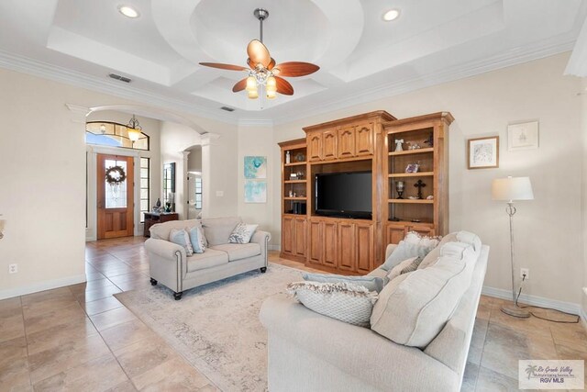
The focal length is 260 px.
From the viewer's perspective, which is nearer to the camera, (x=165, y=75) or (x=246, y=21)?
(x=246, y=21)

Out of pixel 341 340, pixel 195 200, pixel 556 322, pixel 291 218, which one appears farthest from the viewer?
pixel 195 200

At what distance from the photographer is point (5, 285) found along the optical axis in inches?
129

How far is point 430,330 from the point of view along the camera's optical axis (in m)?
1.05

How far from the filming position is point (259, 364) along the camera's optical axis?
201cm

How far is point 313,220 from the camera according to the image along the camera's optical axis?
4605 mm

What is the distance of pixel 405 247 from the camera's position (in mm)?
2674

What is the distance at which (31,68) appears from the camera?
3412 millimetres

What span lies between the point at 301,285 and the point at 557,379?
2147 mm

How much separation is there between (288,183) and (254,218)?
3.96 feet

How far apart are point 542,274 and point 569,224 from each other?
0.63m

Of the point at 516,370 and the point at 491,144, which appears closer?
the point at 516,370

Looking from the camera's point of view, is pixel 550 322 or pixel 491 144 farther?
pixel 491 144

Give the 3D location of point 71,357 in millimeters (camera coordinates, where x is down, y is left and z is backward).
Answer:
(1286, 1772, -2076)

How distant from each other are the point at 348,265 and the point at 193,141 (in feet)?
17.7

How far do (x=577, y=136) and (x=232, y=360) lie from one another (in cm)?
411

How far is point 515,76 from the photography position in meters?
3.15

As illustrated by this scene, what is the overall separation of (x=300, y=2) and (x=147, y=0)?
1569mm

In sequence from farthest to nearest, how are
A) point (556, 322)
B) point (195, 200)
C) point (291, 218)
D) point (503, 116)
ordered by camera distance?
1. point (195, 200)
2. point (291, 218)
3. point (503, 116)
4. point (556, 322)

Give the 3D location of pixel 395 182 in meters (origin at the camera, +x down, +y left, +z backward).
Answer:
(-0.21, -1.59, -4.05)

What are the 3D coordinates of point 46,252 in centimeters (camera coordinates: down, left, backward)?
(76, 337, -355)

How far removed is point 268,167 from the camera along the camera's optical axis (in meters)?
5.96

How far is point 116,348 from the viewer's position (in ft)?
7.22
